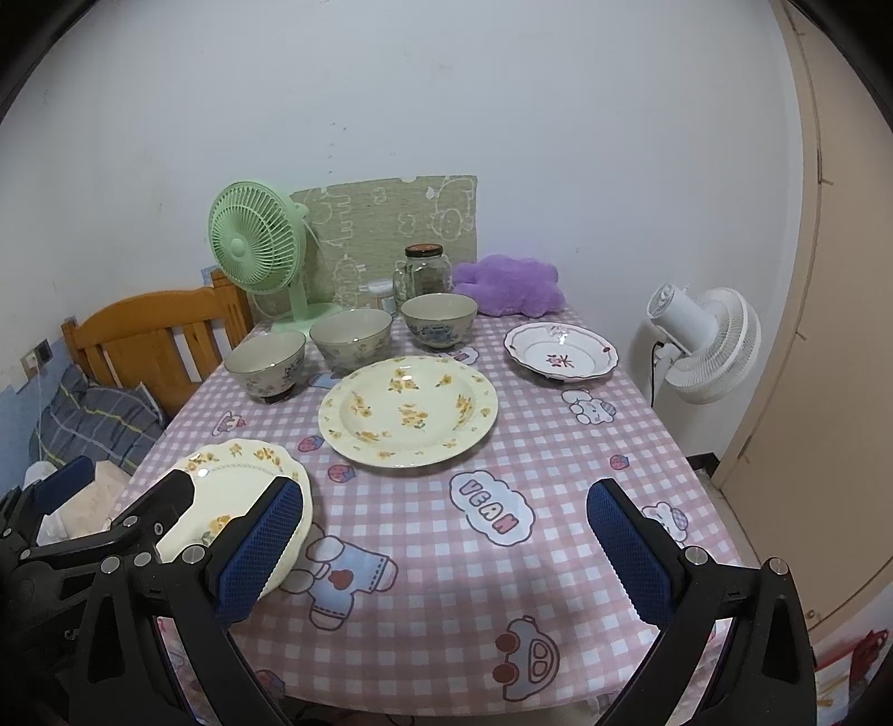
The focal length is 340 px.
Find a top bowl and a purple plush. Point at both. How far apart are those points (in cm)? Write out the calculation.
Top bowl: at (447, 308), depth ≈ 58.1 cm
Purple plush: at (503, 286), depth ≈ 64.1 cm
Gap across the image ≈ 12.4 cm
Depth gap = 64.1 - 58.1 = 6.0 cm
Total distance = √(gap across the image² + depth gap²) = √(12.4² + 6.0²) = 13.8 cm
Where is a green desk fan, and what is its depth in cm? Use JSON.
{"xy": [255, 228], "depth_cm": 44.3}
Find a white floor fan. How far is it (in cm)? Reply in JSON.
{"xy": [711, 351], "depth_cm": 55.8}
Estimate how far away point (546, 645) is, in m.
0.18
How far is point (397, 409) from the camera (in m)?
0.42
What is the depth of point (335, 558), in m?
0.26
